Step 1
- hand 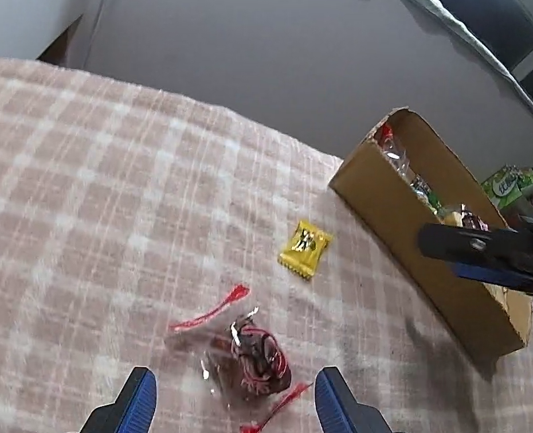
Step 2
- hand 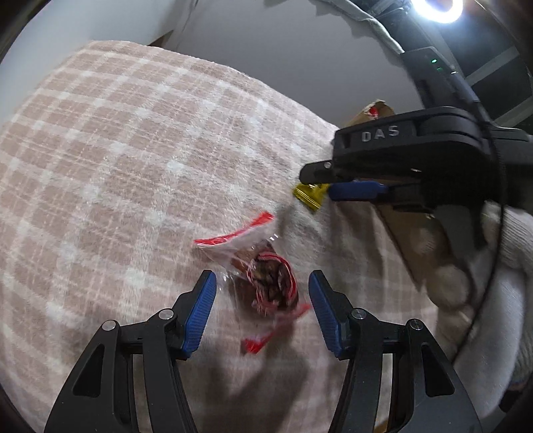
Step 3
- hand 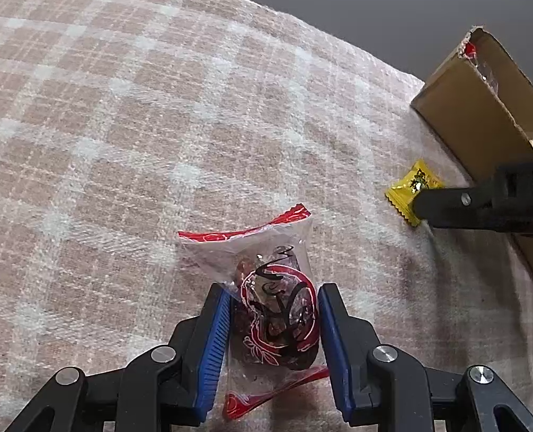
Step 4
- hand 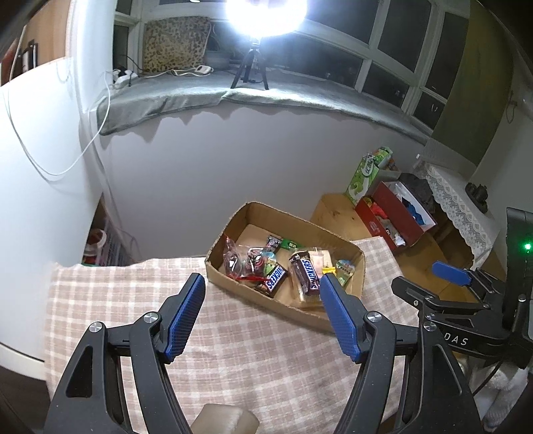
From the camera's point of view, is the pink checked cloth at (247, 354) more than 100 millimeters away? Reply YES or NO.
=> YES
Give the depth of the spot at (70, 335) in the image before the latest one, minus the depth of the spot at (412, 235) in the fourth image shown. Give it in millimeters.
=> -601
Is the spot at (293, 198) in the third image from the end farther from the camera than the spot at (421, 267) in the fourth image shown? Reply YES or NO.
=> NO
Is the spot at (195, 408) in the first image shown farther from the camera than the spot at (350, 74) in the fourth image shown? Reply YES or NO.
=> NO
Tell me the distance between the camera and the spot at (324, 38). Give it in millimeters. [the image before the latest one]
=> 221
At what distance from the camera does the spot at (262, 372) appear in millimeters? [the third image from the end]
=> 112
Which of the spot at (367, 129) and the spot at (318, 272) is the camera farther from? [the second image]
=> spot at (318, 272)
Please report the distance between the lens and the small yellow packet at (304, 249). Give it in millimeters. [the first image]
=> 256
